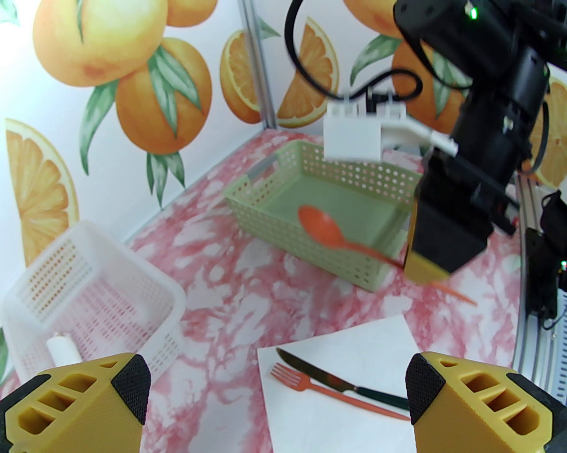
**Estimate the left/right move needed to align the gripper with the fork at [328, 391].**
right by 70 mm

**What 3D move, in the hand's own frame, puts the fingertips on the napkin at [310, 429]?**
right by 47 mm / down by 242 mm / forward by 79 mm

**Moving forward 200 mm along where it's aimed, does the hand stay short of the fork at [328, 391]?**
no

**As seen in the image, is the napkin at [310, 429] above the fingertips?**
no

